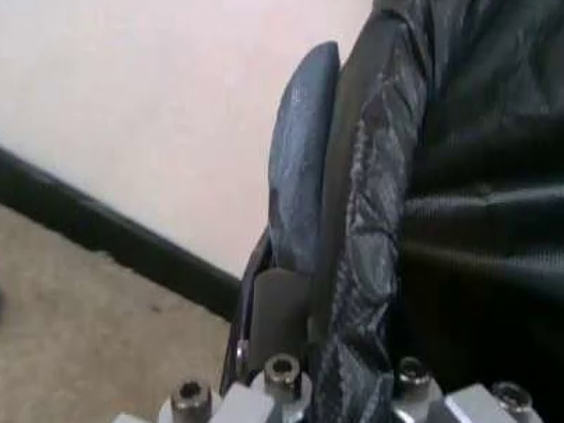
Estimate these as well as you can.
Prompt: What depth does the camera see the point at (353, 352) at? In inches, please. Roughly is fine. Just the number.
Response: 4

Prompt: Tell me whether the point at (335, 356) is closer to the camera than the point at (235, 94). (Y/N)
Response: Y

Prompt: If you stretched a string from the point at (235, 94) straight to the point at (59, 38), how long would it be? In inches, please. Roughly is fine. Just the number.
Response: 7

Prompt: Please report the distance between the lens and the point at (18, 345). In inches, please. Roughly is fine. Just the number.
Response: 16

